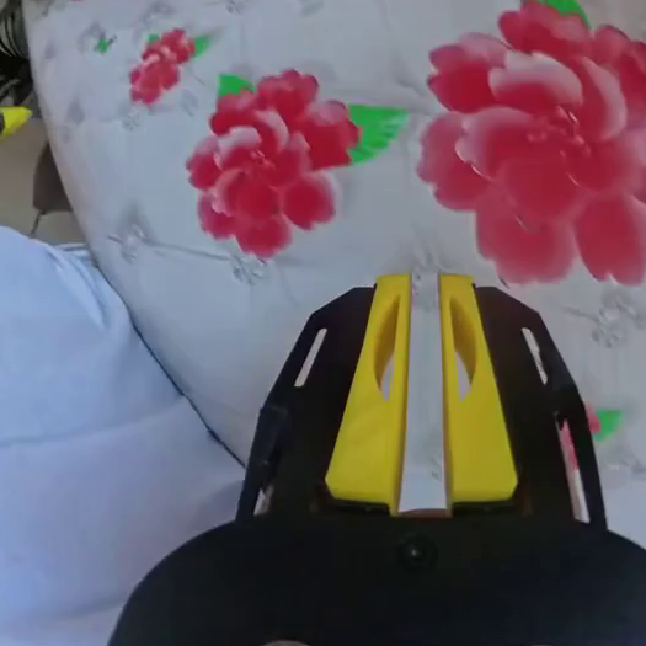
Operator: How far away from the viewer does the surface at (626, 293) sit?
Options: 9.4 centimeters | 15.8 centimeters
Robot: 15.8 centimeters
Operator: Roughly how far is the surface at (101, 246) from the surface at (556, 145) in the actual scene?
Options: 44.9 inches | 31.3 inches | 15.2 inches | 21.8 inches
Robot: 15.2 inches
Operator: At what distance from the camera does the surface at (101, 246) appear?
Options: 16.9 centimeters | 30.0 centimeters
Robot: 30.0 centimeters
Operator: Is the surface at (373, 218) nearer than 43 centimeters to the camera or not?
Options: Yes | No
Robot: Yes
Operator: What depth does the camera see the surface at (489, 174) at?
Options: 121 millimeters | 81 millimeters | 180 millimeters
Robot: 180 millimeters
